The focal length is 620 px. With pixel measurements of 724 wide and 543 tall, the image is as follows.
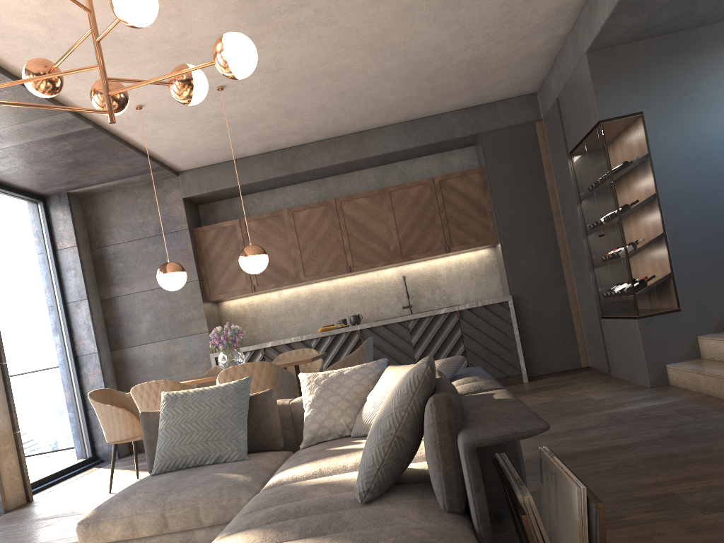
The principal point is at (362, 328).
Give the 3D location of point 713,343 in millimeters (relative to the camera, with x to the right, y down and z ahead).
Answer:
(2672, 116, 4743)

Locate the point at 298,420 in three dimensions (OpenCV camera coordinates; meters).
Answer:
(-0.36, 0.51, 3.50)

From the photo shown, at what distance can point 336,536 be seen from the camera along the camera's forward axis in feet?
5.53

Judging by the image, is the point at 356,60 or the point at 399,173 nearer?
the point at 356,60

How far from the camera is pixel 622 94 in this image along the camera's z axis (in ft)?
16.4

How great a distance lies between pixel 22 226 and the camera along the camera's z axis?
21.2ft

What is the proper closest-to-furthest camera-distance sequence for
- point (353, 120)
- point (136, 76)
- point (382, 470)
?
point (382, 470) → point (136, 76) → point (353, 120)

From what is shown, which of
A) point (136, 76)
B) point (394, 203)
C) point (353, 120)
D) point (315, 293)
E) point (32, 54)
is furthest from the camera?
point (315, 293)

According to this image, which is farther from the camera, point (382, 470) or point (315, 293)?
point (315, 293)

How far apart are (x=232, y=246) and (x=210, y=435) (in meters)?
4.35

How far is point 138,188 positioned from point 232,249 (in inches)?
50.0

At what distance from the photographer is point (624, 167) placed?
5.02 meters

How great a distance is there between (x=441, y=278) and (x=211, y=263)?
2.69m

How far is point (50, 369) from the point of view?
21.2 ft

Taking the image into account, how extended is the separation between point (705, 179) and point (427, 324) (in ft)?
9.69

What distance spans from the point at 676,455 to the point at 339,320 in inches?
180

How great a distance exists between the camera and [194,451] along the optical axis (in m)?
3.19

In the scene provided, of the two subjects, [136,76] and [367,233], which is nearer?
[136,76]

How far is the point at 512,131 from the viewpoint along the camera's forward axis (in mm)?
6749

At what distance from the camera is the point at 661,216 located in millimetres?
5003

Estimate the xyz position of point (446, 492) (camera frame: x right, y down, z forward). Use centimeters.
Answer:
(25, 48, 183)

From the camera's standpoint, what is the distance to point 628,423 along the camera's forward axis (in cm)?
397

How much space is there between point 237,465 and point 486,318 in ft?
14.0
